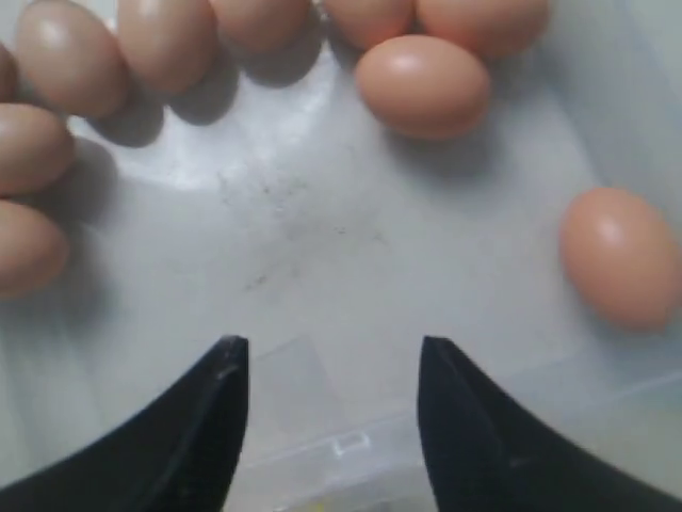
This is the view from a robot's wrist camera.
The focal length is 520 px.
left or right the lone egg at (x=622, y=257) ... Right
